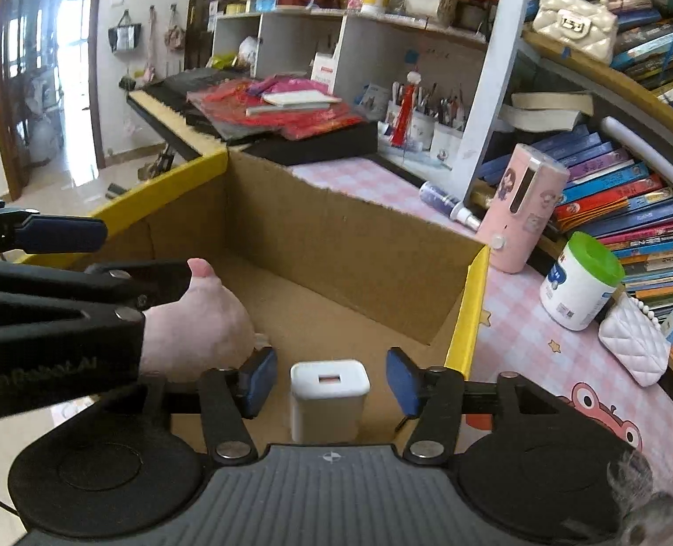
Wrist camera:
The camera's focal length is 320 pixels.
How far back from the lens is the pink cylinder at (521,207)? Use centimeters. approx. 35.7 cm
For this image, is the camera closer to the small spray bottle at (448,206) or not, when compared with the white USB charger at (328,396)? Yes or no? no
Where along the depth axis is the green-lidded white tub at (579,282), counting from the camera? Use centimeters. approx. 31.6 cm
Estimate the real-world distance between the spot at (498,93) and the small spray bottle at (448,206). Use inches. approx. 7.8 in
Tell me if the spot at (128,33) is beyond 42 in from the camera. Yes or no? yes
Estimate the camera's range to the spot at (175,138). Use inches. approx. 23.5 in
